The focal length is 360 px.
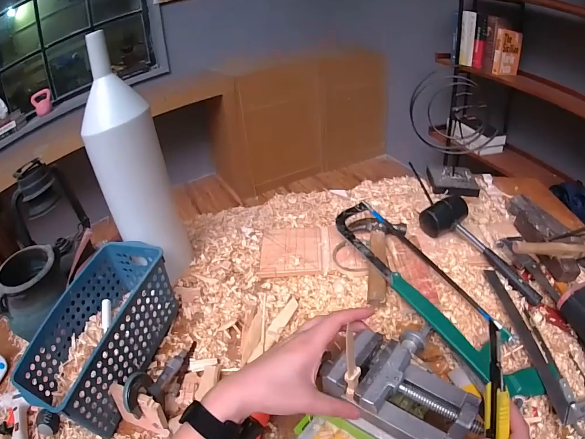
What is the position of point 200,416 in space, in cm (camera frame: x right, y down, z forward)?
(-8.6, 16.7, 27.2)

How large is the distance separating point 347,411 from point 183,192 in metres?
2.222

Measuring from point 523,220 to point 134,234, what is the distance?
71.3 centimetres

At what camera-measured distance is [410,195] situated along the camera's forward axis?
0.771 m

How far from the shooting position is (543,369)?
1.225 feet

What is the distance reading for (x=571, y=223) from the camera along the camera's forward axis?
67.1 cm

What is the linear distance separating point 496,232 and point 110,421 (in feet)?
2.445

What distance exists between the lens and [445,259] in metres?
0.573

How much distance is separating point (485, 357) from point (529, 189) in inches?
23.68

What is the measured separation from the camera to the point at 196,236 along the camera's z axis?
0.731 metres

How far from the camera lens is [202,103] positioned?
6.941ft

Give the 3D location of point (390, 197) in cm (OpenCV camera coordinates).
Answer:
(21.2, -5.1, 76.3)

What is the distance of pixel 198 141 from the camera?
90.91 inches

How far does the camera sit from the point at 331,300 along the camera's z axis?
0.533 meters

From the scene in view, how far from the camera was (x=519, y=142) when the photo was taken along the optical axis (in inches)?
54.67

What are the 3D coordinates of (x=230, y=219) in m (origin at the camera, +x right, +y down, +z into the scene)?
(-0.132, -0.003, 0.765)
